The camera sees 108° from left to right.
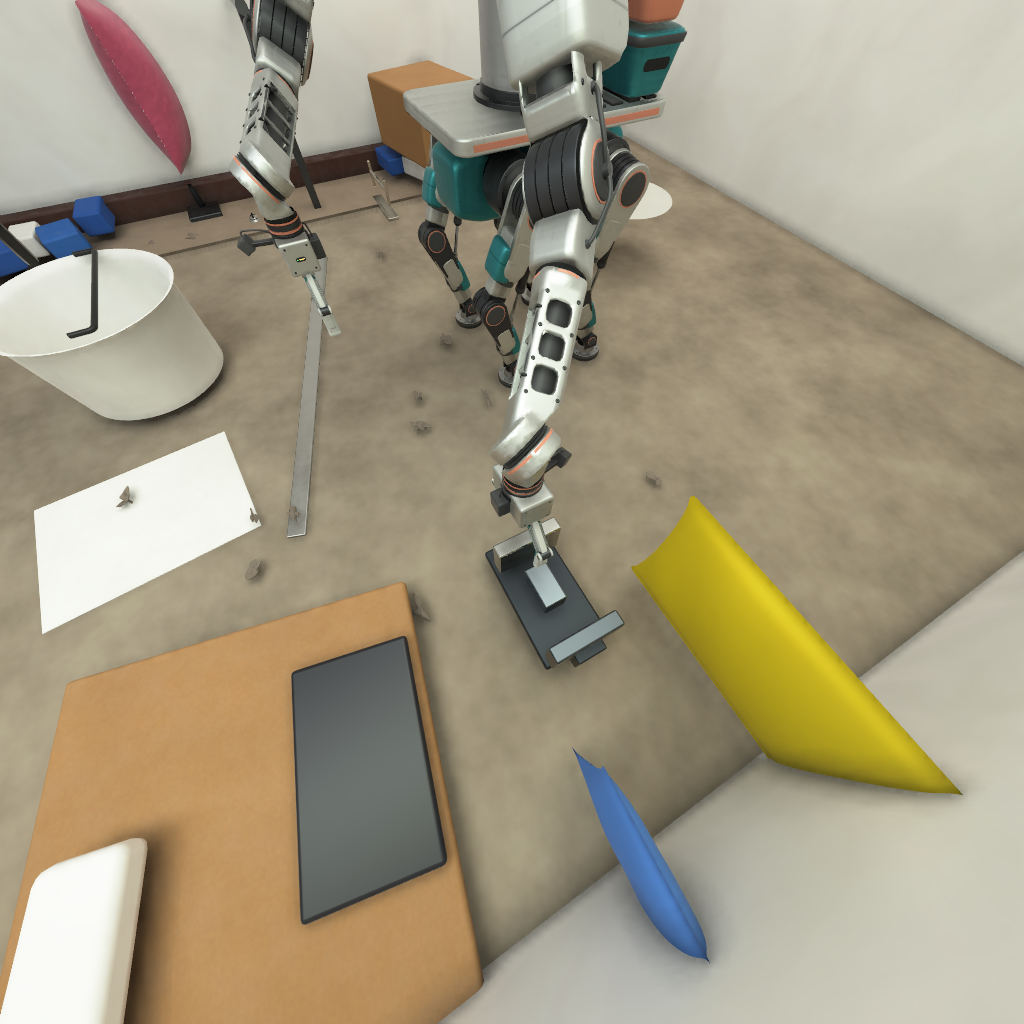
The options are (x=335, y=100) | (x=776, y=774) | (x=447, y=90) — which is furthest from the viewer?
(x=335, y=100)

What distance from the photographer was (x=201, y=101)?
4.788ft

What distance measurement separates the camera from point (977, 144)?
1.088m

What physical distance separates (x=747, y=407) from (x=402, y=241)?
1.489 metres

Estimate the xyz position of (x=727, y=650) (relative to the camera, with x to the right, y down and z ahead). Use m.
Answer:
(0.343, 0.220, 0.582)

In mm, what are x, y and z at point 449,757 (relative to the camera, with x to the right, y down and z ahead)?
(-116, 454, 677)

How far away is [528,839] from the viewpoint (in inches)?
24.50

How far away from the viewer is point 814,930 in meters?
0.330

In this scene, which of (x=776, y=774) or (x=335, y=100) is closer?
(x=776, y=774)

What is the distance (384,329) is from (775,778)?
1518 millimetres

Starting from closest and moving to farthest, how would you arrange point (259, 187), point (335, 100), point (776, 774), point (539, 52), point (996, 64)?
point (539, 52) < point (776, 774) < point (259, 187) < point (996, 64) < point (335, 100)

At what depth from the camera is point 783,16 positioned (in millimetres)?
1332

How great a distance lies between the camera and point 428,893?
1.829 ft

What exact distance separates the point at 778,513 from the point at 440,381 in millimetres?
1009

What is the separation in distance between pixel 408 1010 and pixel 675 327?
1688 mm

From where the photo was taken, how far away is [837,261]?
4.824ft

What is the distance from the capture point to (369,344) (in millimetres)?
1223

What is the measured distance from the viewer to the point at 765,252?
1.500 meters

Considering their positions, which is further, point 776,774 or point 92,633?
point 92,633

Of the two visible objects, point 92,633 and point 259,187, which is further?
point 92,633

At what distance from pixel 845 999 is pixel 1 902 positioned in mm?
1137

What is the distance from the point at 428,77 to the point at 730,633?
231.4 centimetres

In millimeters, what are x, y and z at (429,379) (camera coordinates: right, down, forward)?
(-258, -415, 1145)
